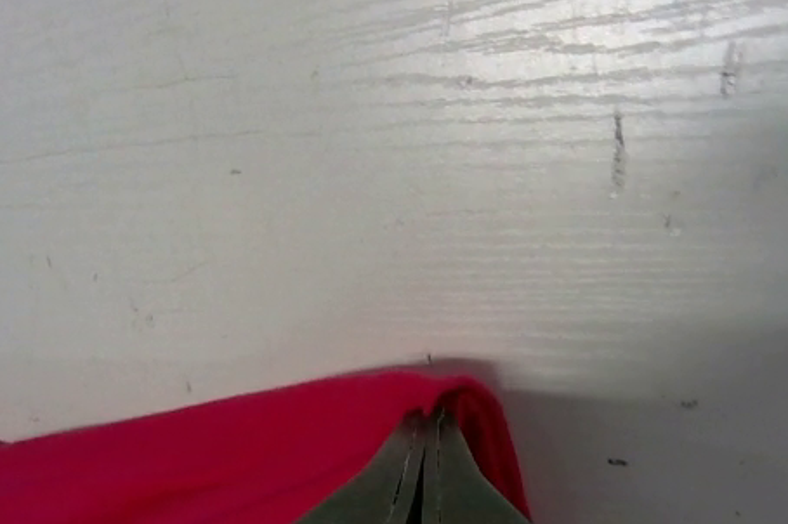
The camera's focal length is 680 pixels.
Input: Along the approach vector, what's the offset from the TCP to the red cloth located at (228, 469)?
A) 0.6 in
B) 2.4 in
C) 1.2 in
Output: A
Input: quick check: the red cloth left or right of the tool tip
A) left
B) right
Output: A
